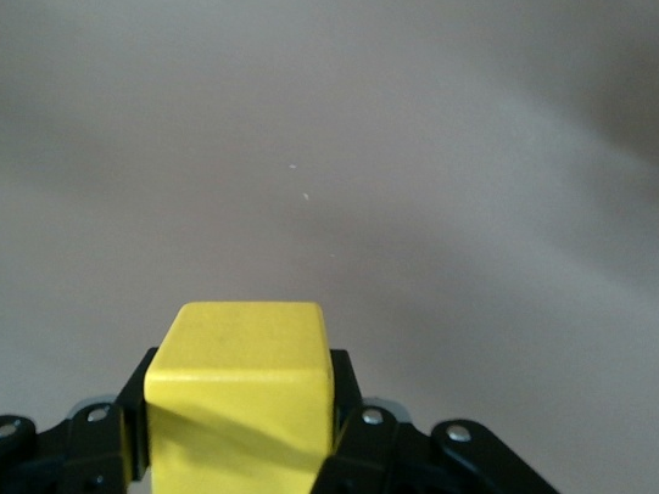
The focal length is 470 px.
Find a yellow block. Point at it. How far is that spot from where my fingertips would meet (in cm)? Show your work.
Where the fingertips would meet: pixel (251, 375), depth: about 16.4 cm
Yellow block: pixel (239, 383), depth: about 11.7 cm
Ahead = object depth - fingertip depth = 11.7 - 16.4 = -4.7 cm
Right of the fingertips: about 0.0 cm
Down from the fingertips: about -1.5 cm
Distance = sqrt(ahead^2 + right^2 + down^2) = sqrt((-4.7)^2 + 0.0^2 + (-1.5)^2) = 4.9 cm
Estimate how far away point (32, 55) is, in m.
0.40
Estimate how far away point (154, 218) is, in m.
0.44
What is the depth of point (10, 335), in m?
0.48
